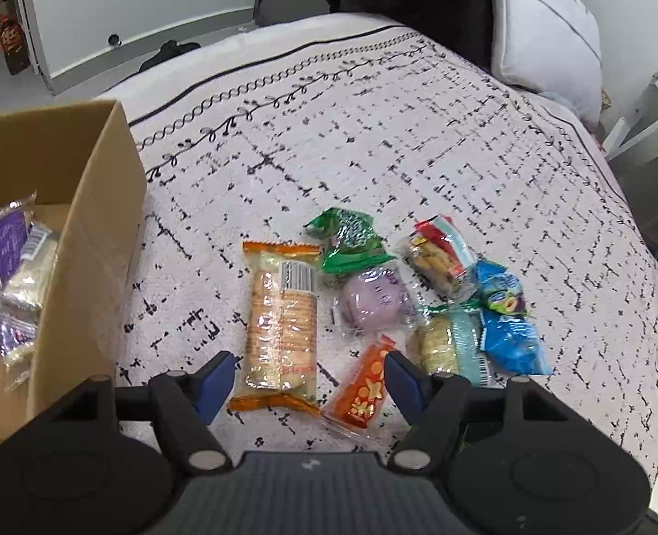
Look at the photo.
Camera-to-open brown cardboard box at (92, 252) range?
Roughly 13.6 centimeters from the viewpoint.
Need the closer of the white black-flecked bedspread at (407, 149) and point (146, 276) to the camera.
Point (146, 276) is the nearer one.
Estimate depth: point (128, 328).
Around 18.8 centimeters.
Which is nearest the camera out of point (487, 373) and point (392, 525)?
That would be point (392, 525).
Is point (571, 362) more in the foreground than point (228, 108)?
Yes.
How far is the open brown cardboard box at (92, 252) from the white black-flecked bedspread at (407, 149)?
The distance is about 26.4 centimeters.
